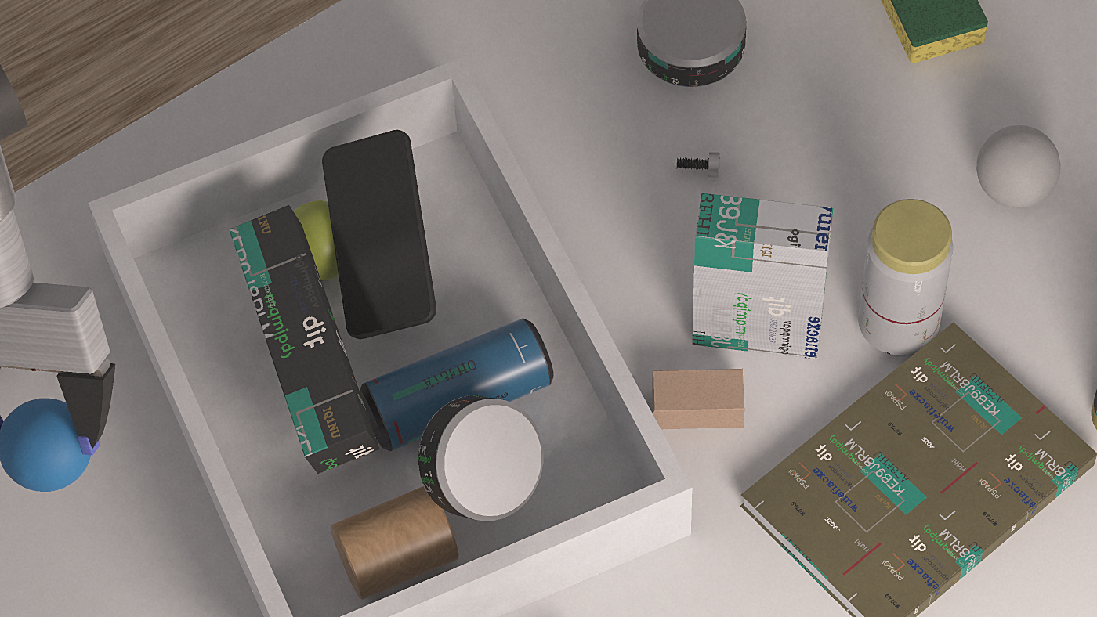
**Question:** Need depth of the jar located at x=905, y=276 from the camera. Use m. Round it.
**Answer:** The jar located at x=905, y=276 appears at a camera distance of 2.0 meters.

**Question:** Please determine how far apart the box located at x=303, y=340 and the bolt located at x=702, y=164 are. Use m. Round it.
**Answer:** A straight line from the box located at x=303, y=340 to the bolt located at x=702, y=164 would be 0.4 meters long.

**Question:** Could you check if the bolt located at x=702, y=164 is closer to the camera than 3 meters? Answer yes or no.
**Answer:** Yes

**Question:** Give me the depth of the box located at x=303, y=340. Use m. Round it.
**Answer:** The range from the camera to the box located at x=303, y=340 is 2.0 meters.

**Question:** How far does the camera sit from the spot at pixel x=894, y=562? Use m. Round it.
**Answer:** Measured from the camera, the spot at pixel x=894, y=562 is 2.0 meters away.

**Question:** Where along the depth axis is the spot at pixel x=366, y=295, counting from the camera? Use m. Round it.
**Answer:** The z-distance from the camera to the spot at pixel x=366, y=295 is 2.1 meters.

